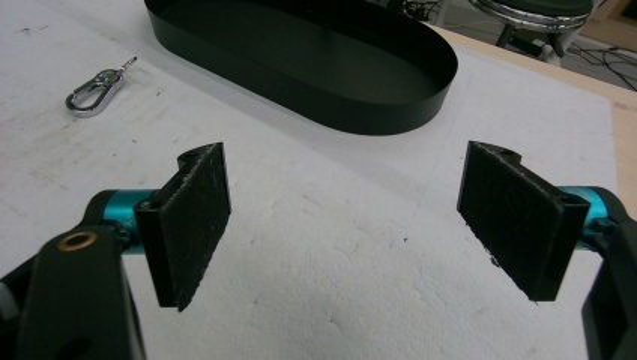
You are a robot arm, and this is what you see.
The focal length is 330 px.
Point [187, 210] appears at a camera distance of 82 mm.
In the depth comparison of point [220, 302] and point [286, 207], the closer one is point [220, 302].
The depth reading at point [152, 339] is 145 mm.
